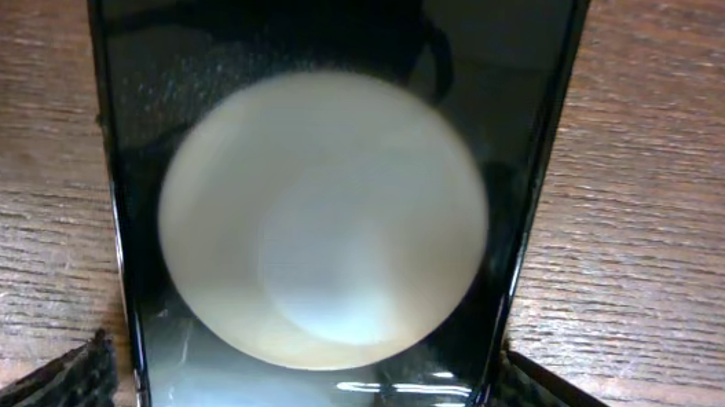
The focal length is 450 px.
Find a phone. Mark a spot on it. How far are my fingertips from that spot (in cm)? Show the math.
Where the fingertips would meet: at (304, 372), depth ≈ 9.5 cm
Phone: at (456, 32), depth ≈ 7.0 cm
Forward = object depth − fingertip depth = 7.0 − 9.5 = -2.5 cm
Right of the fingertips ≈ 2.4 cm
Down from the fingertips ≈ -6.2 cm
Distance = √(forward² + right² + down²) = √((-2.5)² + 2.4² + (-6.2)²) = 7.1 cm
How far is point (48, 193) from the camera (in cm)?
8.3
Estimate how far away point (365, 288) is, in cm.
8.5
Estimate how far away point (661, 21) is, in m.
0.071
